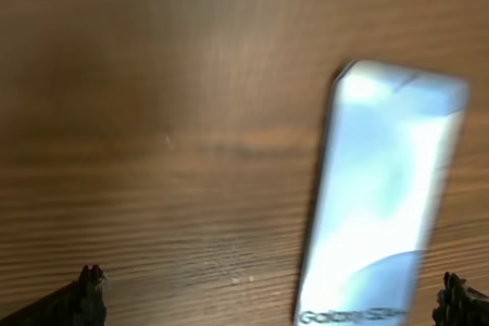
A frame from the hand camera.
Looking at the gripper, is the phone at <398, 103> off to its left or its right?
I'm going with right.
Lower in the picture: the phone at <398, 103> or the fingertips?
In the picture, the fingertips appear lower than the phone at <398, 103>.
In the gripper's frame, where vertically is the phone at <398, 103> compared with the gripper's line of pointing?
That's 2.2 centimetres up, gripper frame.
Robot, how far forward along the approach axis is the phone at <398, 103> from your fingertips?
11.7 centimetres more.
